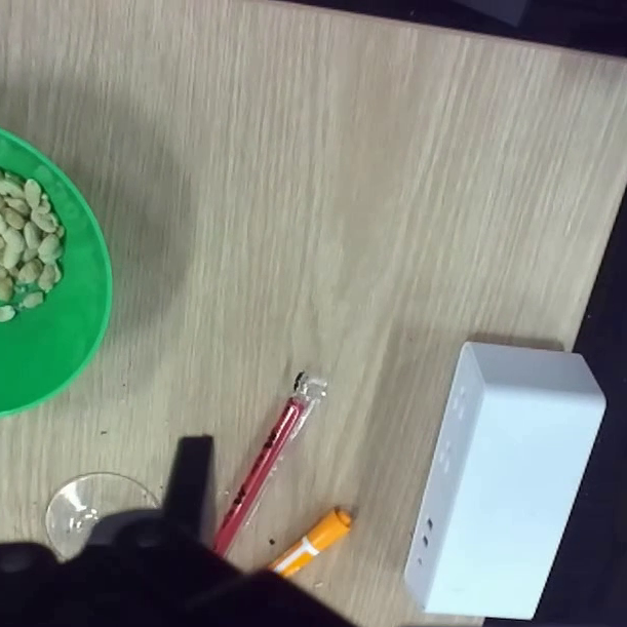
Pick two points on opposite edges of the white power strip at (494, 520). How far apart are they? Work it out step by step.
True size ≈ 18.2 cm
Edges: (470, 614), (540, 350)
Size in pixels = sqrt((540 - 470)^2 + (614 - 350)^2) = 273 px
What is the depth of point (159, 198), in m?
0.440
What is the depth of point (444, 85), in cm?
43.2
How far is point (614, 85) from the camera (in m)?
0.442
